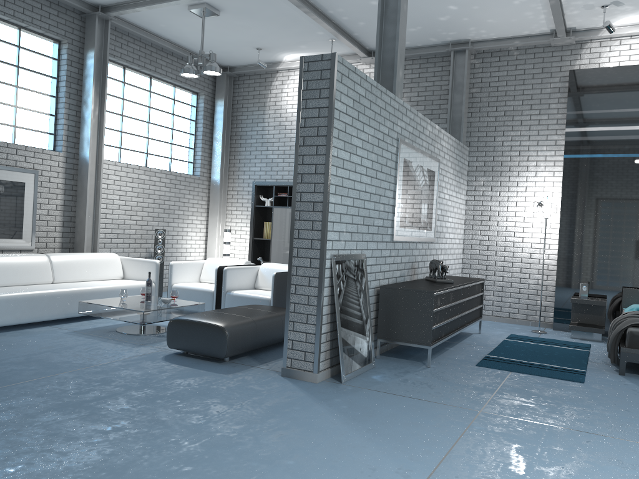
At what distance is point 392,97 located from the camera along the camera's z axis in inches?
208

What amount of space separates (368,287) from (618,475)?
2446 millimetres

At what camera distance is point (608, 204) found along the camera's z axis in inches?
282

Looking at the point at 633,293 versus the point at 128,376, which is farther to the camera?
the point at 633,293

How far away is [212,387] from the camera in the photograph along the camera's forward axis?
12.9 ft

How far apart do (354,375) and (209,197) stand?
6398 millimetres

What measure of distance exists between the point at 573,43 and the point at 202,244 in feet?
21.9

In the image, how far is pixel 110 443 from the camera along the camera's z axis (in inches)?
112

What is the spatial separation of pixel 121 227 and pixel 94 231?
28.9 inches

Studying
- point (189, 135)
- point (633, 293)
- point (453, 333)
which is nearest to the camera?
point (453, 333)

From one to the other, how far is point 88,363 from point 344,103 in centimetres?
288

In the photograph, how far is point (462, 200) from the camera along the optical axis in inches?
313

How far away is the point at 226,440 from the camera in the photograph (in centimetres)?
297

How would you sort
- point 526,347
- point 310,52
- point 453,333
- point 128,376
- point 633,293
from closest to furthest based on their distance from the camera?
point 128,376 → point 453,333 → point 526,347 → point 633,293 → point 310,52

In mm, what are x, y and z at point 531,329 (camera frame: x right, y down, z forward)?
(2866, 1208, 7464)

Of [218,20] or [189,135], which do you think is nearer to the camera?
[218,20]

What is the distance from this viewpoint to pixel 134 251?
8.59 m

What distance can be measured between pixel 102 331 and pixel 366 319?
279 centimetres

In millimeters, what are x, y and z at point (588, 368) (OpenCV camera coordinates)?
(2554, 1222, 5250)

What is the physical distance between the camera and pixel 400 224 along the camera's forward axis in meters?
5.64

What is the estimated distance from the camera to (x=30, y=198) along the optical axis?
697 centimetres

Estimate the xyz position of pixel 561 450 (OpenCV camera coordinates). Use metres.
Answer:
(1.36, 1.19, 3.11)

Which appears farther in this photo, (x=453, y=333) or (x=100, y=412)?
(x=453, y=333)
